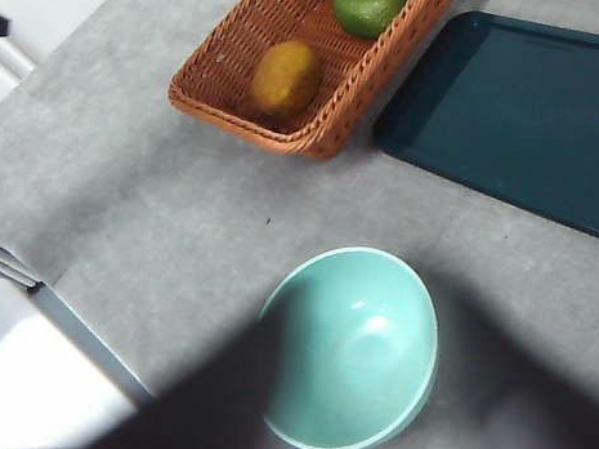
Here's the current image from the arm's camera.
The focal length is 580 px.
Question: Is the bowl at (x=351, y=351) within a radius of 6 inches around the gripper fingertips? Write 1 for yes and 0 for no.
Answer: 0

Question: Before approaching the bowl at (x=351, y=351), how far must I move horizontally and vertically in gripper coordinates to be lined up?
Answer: 0.4 inches left, 7.5 inches down

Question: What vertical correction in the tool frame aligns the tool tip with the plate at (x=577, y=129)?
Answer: 2.6 inches down

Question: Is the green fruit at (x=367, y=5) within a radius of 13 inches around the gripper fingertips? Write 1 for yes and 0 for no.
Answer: 0

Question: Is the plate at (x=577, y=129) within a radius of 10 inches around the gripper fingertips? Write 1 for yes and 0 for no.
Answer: 0

